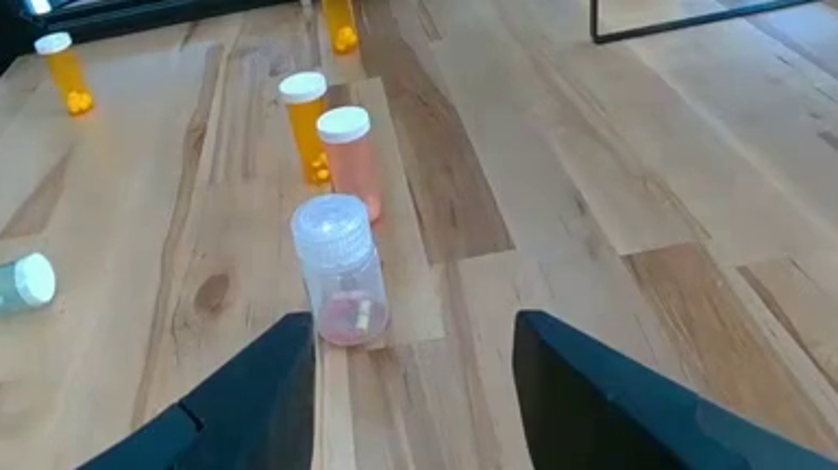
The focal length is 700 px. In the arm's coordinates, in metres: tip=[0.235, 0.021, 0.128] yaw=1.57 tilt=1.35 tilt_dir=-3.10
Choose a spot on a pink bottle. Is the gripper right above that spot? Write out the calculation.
Pink bottle: pixel (342, 127)
Spot straight below the gripper: below the picture
Offset right in the picture ~ -0.034 m
Offset up in the picture ~ 0.232 m
Picture right, in the arm's axes = (cos(yaw), sin(yaw)) = (cos(1.57), sin(1.57)) = (0.001, 1.000)
Picture up, in the arm's axes = (-sin(yaw), cos(yaw)) = (-1.000, 0.001)
Move = offset right * picture right + offset up * picture up = -0.034 * (0.001, 1.000) + 0.232 * (-1.000, 0.001) = (-0.232, -0.034) m
Target = tip + move = (0.235, 0.021) + (-0.232, -0.034) = (0.003, -0.013) m
Distance to move = sqrt((-0.232)**2 + (-0.034)**2) = 0.234 m
Lined up (within 0.02 m)? 0.234 >= 0.02, so no
